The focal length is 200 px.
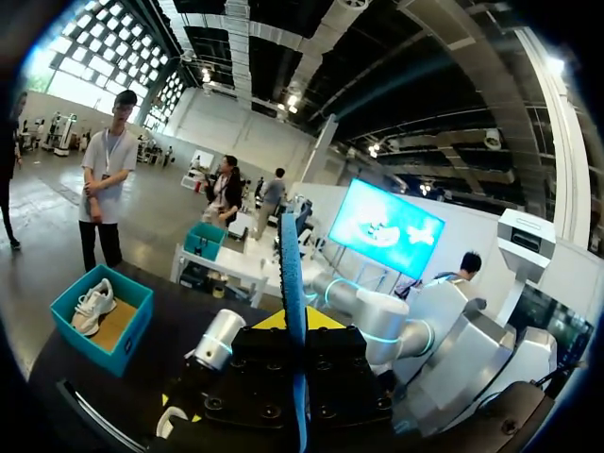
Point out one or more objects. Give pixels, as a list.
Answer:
- insole [292,284]

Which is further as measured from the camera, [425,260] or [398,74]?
[398,74]

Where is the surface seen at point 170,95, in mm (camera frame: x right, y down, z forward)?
(-5745, -5979, 5868)

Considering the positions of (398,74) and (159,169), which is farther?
(159,169)

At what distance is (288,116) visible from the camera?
23.563 ft

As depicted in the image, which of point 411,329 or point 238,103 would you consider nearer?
point 411,329

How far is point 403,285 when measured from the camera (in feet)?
8.98

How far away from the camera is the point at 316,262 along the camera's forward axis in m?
4.62

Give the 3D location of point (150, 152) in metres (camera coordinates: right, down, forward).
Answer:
(-6.566, -3.448, 6.418)

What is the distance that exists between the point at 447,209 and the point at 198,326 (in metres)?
3.29

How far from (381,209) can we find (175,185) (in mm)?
7215

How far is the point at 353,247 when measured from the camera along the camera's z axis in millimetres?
1920

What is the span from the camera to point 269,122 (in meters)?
7.31

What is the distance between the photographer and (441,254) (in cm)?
239.9

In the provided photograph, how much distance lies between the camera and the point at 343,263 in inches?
159.19

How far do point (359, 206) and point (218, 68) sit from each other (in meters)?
7.63

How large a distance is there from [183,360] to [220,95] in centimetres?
929.8

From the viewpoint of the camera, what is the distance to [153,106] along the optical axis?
5.31 meters
